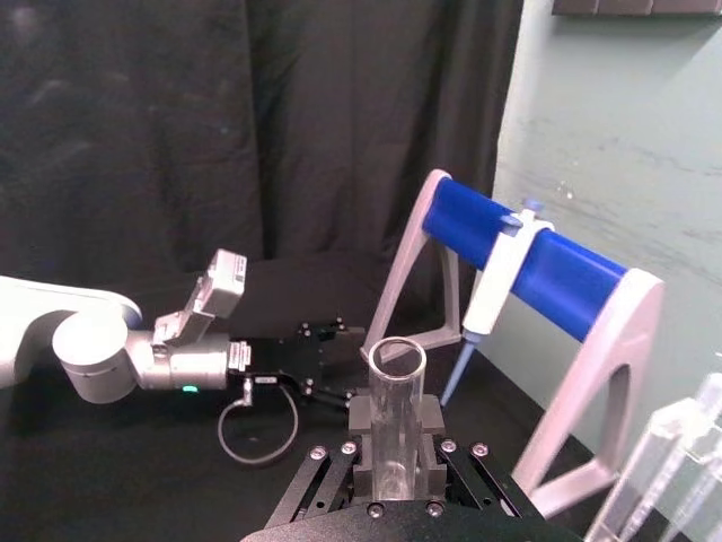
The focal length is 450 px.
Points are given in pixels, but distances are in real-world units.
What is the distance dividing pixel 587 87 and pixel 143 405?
0.839 metres

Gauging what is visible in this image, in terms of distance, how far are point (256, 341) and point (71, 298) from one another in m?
0.179

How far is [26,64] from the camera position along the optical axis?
1.953ft

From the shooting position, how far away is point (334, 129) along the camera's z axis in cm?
82.2

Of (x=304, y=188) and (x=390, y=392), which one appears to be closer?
(x=390, y=392)

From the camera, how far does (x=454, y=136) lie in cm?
86.7

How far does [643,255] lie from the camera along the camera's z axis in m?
0.718

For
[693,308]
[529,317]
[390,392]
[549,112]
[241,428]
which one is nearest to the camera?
[390,392]

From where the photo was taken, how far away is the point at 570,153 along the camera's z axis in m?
0.805

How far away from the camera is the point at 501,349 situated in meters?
1.061

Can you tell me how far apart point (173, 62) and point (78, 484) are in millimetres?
569

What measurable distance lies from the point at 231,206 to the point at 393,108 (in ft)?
1.147

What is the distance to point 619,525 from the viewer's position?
0.391m

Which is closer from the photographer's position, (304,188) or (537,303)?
(537,303)

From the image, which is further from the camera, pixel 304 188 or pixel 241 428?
pixel 304 188

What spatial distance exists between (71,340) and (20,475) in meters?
0.180

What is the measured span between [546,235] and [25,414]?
0.603 m

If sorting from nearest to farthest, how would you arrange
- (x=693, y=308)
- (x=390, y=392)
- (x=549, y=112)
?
(x=390, y=392), (x=693, y=308), (x=549, y=112)

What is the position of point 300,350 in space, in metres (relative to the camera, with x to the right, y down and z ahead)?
(-0.063, 0.084, 0.472)

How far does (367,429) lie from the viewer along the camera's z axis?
0.142 m

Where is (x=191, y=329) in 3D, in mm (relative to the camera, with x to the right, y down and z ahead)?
(-146, 49, 382)

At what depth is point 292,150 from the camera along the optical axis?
0.817 m

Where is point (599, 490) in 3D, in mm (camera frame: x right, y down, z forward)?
(260, 238, 479)
